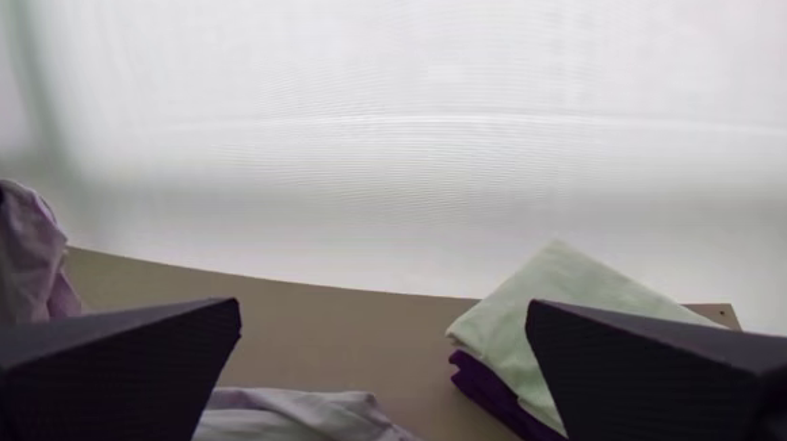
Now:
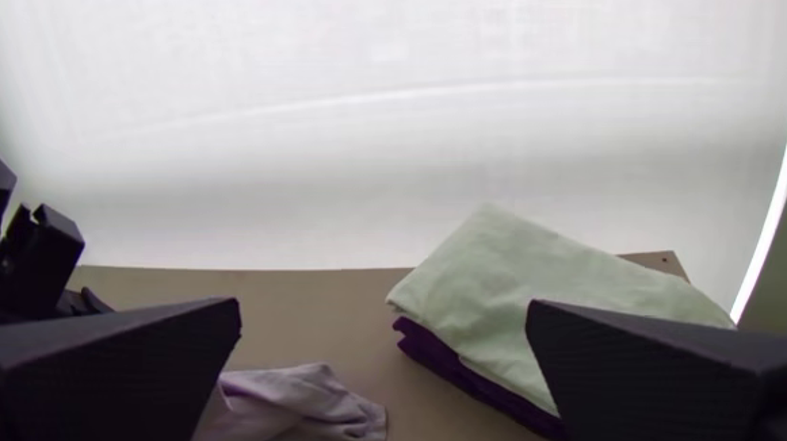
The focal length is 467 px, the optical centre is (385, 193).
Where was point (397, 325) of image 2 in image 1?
[453, 358]
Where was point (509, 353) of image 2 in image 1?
hidden
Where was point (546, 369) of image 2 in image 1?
on the gripper
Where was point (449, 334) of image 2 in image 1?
[510, 374]
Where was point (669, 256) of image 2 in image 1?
[727, 309]
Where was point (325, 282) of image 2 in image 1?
[379, 304]
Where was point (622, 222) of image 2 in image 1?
[682, 270]
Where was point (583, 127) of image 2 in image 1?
[656, 170]
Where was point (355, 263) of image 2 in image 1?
[409, 287]
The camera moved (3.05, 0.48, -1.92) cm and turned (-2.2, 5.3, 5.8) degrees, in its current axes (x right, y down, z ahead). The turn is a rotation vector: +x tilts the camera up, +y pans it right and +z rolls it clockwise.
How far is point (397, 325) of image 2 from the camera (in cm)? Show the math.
In image 1: (453, 358)
Lens distortion: too large to triangulate
Depth ≈ 47.4 cm
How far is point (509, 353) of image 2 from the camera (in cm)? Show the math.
In image 1: hidden, so can't triangulate
Depth ≈ 36.7 cm
